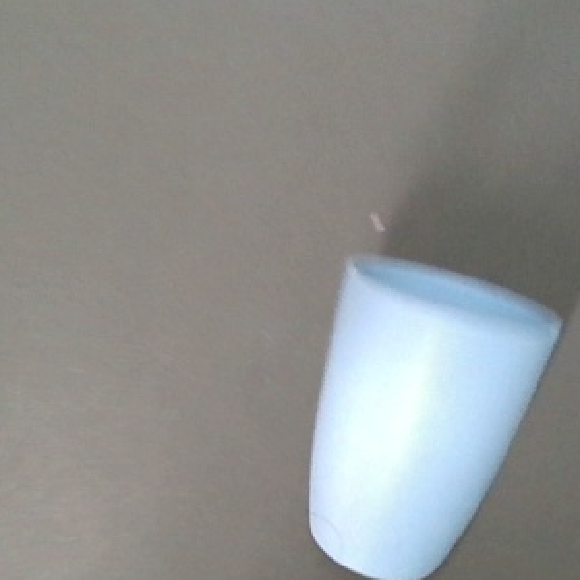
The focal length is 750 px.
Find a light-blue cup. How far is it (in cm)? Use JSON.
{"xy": [437, 354], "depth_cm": 23.6}
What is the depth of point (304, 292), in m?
0.314
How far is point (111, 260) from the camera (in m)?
0.316
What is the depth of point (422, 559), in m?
0.302
